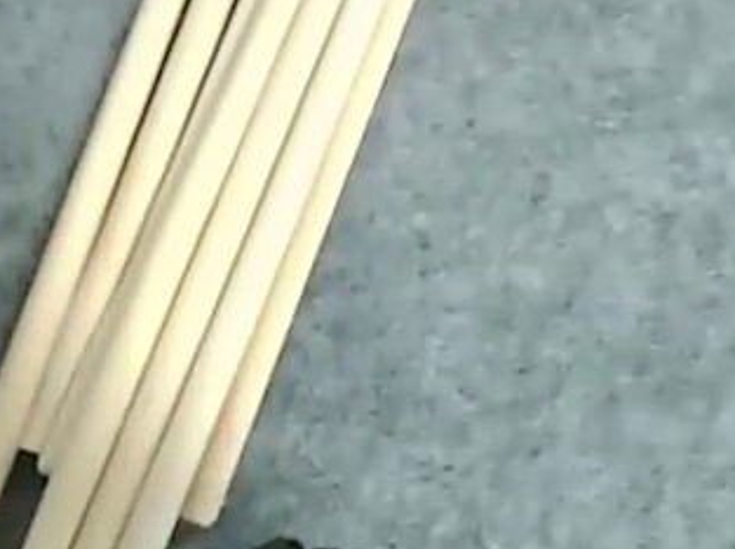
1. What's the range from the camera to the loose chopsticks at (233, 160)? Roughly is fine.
approx. 6 in
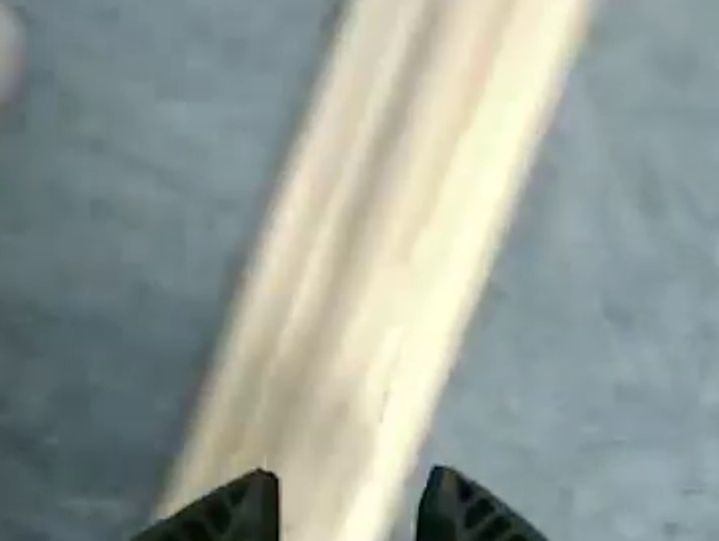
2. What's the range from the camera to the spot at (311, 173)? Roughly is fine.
approx. 7 in
